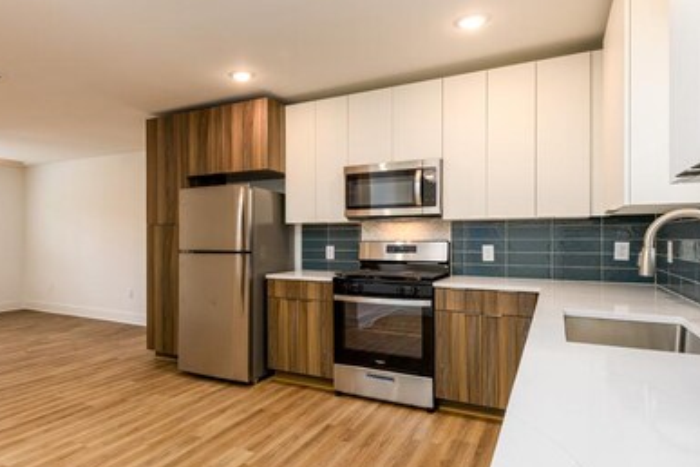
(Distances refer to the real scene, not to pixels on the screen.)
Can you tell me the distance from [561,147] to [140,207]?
5026mm

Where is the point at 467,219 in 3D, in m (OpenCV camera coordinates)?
(0.78, -0.09, 3.46)

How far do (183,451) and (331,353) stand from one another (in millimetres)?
1321

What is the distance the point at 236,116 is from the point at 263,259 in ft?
3.91

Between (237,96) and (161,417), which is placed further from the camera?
(237,96)

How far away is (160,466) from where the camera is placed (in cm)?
228

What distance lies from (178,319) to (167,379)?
0.52 metres

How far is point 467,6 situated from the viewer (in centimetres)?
254

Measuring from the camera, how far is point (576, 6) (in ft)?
8.57

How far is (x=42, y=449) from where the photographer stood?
2.35 meters

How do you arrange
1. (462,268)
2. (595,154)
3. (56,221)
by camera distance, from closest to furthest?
1. (595,154)
2. (462,268)
3. (56,221)

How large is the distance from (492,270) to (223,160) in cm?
225

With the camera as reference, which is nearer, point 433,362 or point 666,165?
point 666,165

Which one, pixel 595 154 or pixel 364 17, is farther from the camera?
pixel 595 154

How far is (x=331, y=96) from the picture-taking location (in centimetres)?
387

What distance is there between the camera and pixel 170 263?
4087 mm

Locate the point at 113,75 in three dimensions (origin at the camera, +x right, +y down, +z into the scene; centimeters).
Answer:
(-170, -113, 314)

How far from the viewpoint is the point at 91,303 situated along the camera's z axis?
632 cm

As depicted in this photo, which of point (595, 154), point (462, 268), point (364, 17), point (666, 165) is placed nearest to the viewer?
point (666, 165)

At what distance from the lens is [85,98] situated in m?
3.66

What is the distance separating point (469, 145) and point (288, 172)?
1.41 metres

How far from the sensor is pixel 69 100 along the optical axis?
368cm

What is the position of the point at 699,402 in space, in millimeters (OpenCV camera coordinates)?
(644, 321, 1002)
